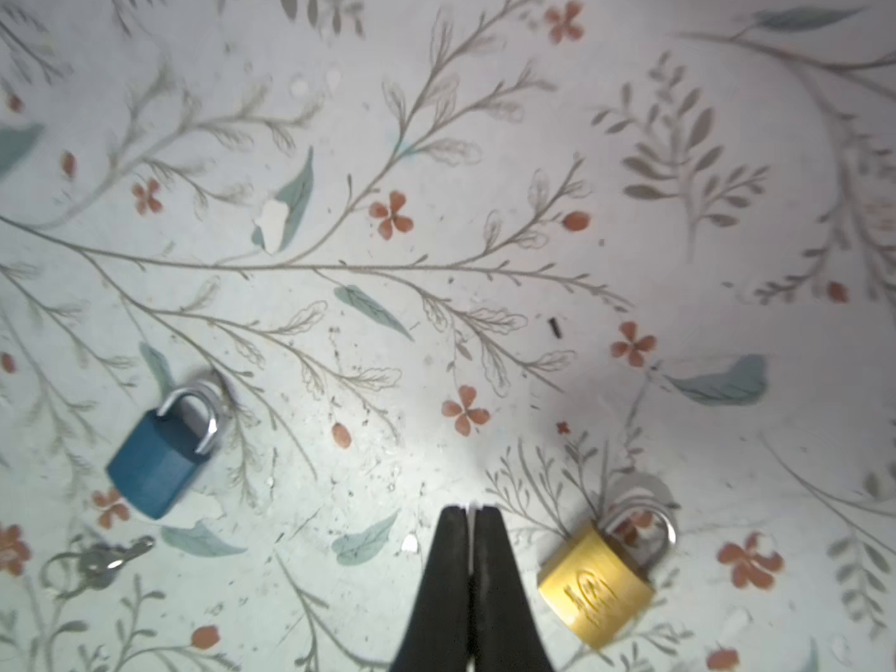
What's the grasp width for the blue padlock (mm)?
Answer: 24 millimeters
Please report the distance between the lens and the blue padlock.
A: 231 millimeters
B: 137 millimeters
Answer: B
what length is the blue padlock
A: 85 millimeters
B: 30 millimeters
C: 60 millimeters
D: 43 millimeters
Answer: D
